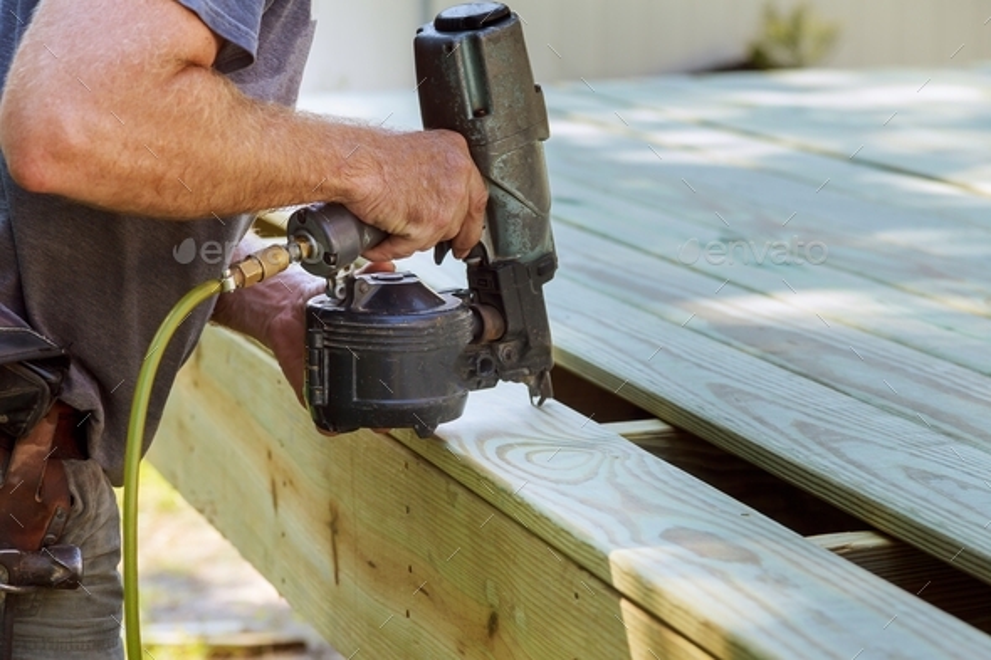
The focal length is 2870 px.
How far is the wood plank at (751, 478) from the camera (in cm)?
206.4
